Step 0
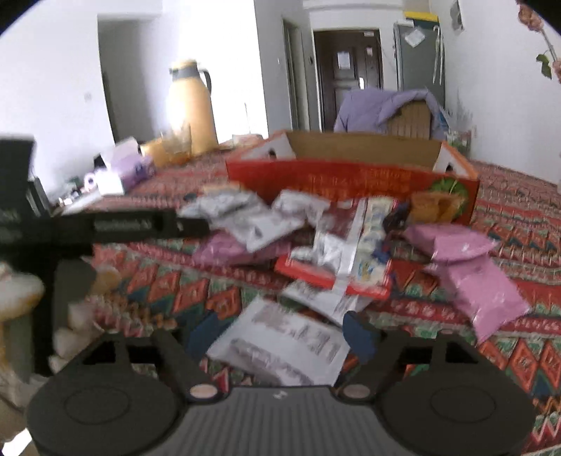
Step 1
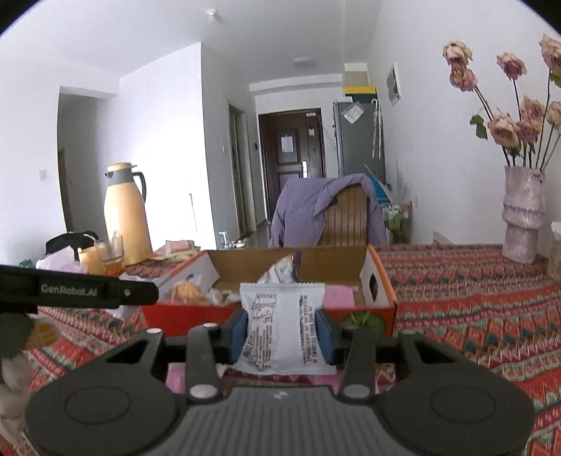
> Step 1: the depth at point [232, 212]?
135.1 inches.
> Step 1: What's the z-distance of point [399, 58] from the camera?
Around 56.7 inches.
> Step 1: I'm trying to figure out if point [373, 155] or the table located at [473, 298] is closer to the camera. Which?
Looks like the table located at [473, 298].
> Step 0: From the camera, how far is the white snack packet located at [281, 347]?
6.6 inches or so.
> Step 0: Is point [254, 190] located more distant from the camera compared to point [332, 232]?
Yes.
